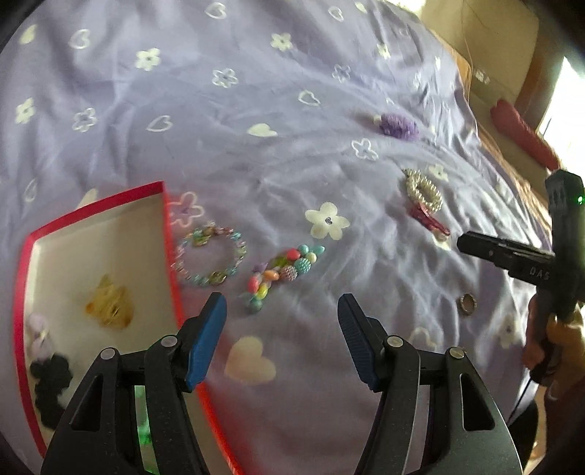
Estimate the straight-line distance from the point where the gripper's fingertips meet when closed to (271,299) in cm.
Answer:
4.3

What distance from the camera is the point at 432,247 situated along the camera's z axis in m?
0.21

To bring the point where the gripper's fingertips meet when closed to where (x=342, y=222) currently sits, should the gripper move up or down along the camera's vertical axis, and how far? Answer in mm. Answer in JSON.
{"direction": "up", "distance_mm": 52}

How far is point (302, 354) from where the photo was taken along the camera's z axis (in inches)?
5.80

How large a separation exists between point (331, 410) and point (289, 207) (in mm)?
181

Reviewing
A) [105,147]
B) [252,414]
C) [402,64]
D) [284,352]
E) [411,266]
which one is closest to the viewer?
[252,414]

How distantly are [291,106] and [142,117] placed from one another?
0.762 ft

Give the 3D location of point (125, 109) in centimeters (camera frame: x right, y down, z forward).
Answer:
(-24.2, -20.3, 24.1)

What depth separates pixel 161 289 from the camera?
0.540 feet

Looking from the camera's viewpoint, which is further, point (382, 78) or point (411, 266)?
point (382, 78)

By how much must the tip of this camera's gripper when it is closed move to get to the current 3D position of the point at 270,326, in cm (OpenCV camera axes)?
(-0.9, 2.9, 2.8)

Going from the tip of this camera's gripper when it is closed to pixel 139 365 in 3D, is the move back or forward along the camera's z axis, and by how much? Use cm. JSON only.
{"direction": "back", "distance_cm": 6.8}

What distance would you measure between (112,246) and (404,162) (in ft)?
1.28

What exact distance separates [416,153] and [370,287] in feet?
0.90

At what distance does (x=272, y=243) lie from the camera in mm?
197

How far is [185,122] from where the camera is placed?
25.6 centimetres

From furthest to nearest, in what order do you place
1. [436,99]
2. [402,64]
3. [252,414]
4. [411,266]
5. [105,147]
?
[436,99] → [402,64] → [105,147] → [411,266] → [252,414]

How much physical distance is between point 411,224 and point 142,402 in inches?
12.03

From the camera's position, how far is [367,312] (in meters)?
0.17

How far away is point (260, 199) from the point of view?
0.22m

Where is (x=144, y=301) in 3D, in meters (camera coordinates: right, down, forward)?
(-0.114, 0.051, 0.157)

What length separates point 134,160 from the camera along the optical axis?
227mm

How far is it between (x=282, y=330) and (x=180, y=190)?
0.17m

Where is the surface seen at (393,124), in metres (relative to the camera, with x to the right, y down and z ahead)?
(0.190, -0.199, 0.315)

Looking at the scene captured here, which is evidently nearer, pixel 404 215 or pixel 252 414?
pixel 252 414

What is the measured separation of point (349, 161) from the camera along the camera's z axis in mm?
261
